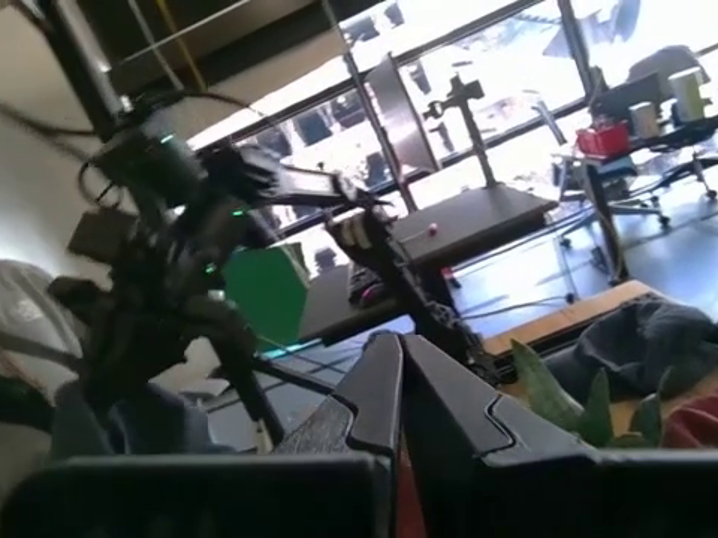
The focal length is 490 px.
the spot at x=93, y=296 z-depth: 39 cm
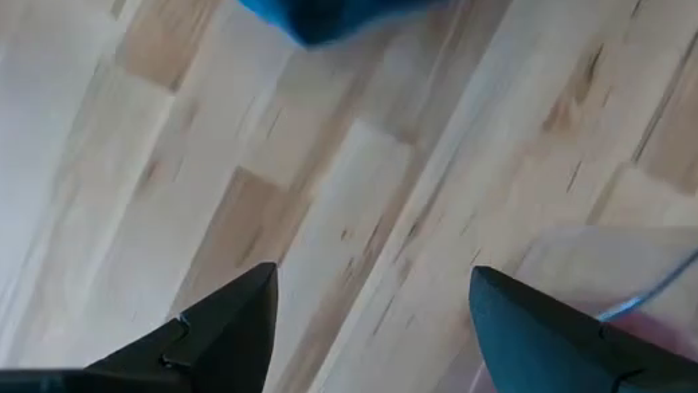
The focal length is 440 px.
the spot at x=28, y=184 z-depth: 23 cm
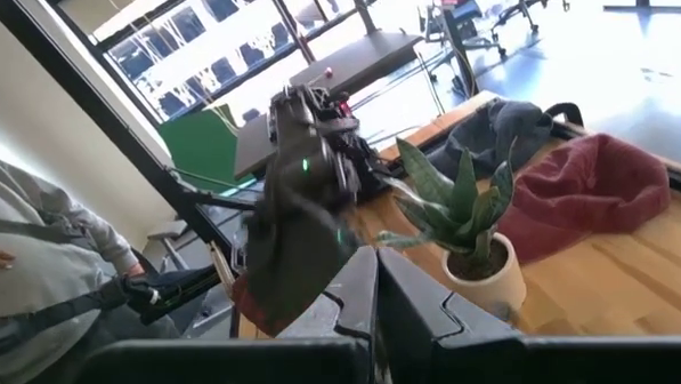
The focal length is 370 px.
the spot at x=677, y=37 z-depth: 227 cm
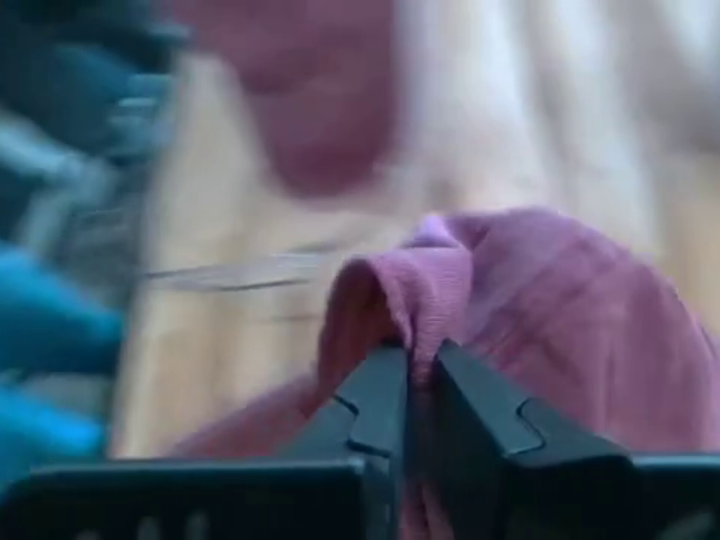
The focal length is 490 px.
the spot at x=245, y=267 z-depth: 36 cm
